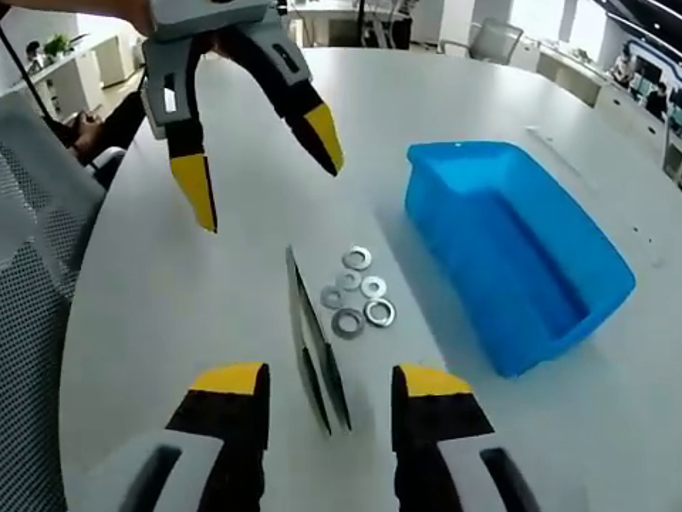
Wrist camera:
Looking at this photo, what's the depth of the tweezers near 327,359?
Depth: 0.155 m.

Looking at this photo, what's the depth of point 166,286?
Depth: 0.174 m.

Looking at this photo, what's the depth of the washers near 365,288?
Depth: 0.186 m.

Looking at this photo, what's the depth of point 286,406?
Depth: 0.137 m.

Looking at this photo, what's the depth of point 462,302?
Depth: 0.181 m.

